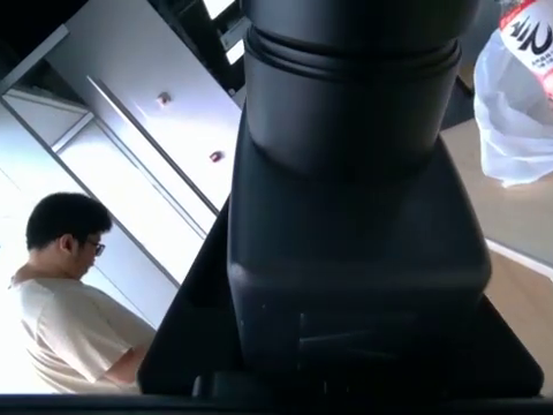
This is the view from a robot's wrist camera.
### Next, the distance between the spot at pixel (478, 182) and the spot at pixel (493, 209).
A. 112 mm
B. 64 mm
A

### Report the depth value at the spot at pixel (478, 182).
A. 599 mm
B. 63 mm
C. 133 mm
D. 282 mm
A

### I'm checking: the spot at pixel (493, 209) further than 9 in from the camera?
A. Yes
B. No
A

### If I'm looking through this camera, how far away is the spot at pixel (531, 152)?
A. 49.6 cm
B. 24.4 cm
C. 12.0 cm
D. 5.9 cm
A

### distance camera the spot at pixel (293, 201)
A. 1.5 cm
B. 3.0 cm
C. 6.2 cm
C

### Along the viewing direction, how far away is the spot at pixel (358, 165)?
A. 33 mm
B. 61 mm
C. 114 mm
B

